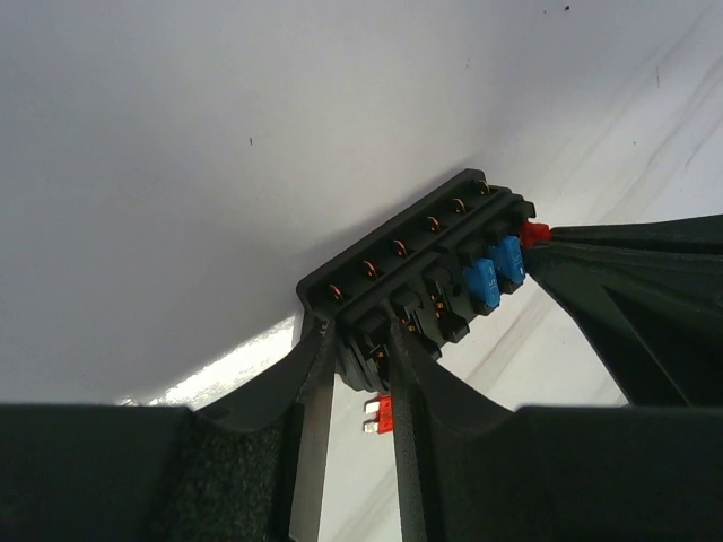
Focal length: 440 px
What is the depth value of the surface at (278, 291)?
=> Roughly 6.1 in.
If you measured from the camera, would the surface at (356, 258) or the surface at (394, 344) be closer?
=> The surface at (394, 344), it seems.
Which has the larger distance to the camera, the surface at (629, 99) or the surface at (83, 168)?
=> The surface at (629, 99) is further.
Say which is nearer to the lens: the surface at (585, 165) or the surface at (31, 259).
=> The surface at (31, 259) sits closer.
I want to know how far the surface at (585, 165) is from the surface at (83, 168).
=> ~9.3 in
